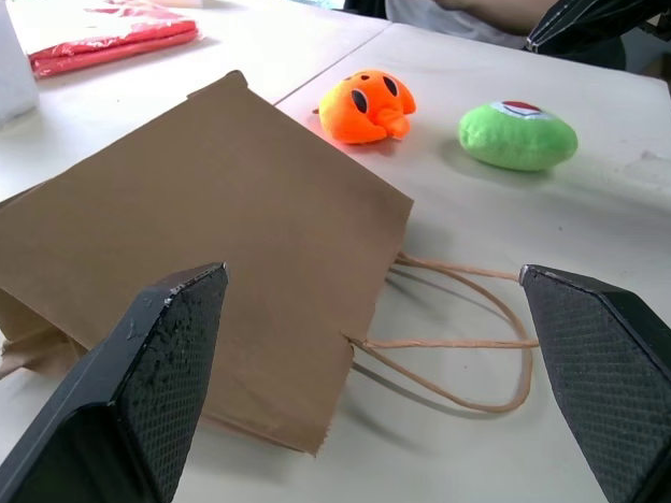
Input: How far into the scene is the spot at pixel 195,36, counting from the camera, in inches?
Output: The depth is 21.6 inches.
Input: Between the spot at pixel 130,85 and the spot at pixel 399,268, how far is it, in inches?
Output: Approximately 14.6 inches.
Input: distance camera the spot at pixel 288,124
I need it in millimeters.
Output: Approximately 283 millimeters.
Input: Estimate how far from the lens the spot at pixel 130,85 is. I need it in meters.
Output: Depth: 0.453 meters.
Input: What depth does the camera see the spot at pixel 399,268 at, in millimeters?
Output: Somewhere near 273 millimeters.
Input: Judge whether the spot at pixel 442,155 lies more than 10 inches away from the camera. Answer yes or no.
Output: Yes
